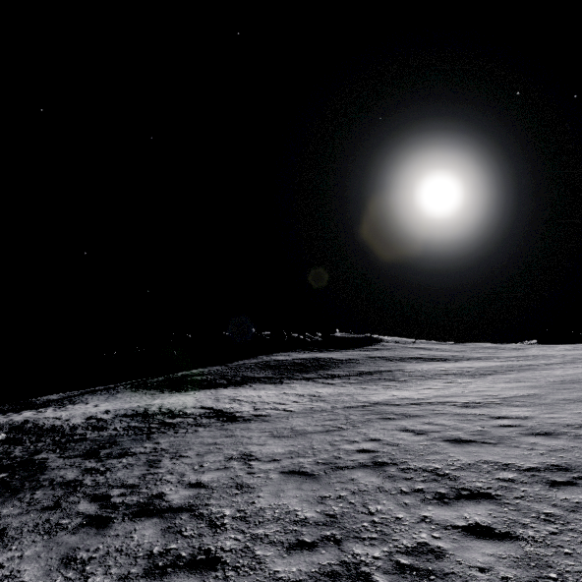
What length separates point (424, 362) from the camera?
140ft

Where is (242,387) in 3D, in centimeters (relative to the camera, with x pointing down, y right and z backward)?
(1036, -508, -3223)

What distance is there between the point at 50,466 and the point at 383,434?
40.3ft

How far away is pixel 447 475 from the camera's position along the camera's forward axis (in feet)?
18.7

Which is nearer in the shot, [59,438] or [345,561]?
[345,561]

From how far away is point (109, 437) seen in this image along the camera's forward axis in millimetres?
15479

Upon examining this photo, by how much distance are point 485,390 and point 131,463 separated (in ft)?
53.2

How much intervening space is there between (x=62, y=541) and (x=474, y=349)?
71.5 meters

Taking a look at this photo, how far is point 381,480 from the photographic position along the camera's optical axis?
5879 mm

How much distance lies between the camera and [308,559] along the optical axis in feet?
12.5

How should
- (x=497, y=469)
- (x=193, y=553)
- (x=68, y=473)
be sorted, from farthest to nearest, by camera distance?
(x=68, y=473) > (x=497, y=469) > (x=193, y=553)

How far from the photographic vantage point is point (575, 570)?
121 inches

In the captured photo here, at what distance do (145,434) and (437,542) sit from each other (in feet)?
50.0

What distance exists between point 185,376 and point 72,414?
68.1 ft

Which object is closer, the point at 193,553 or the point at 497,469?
the point at 193,553

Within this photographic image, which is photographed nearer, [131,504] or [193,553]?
[193,553]

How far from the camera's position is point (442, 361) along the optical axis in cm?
4254

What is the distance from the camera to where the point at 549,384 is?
50.3ft

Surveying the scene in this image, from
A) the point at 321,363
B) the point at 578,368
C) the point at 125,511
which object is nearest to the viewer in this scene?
the point at 125,511

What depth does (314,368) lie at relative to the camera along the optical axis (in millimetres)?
42783

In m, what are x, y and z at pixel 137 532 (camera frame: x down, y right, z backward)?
(4.27, -2.69, -5.30)

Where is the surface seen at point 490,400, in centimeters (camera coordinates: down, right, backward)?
(459, 810, -1282)

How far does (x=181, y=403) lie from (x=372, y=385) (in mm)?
15129
